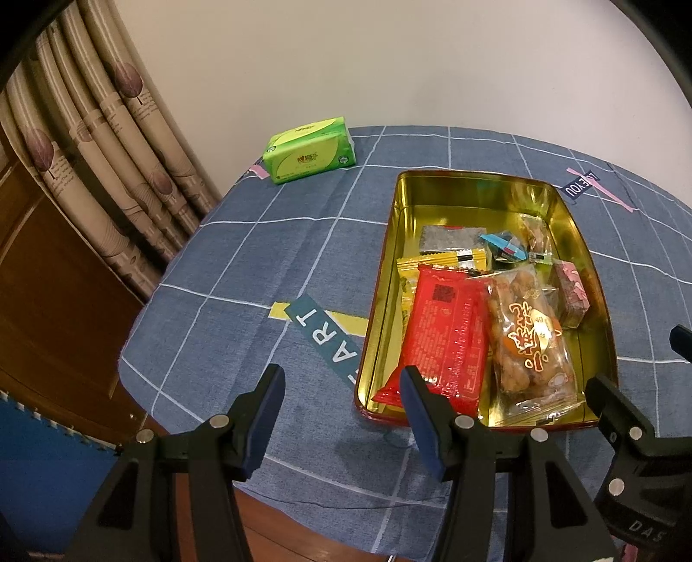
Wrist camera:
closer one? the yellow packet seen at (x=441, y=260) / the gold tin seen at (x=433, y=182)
the yellow packet
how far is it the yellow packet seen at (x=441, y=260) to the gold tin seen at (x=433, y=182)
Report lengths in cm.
about 10.9 cm
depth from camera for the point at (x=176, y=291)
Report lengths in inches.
about 12.3 in
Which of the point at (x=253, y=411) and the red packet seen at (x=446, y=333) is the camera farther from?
the red packet seen at (x=446, y=333)
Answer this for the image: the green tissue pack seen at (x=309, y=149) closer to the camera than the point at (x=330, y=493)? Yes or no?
no
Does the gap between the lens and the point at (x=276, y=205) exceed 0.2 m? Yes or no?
yes
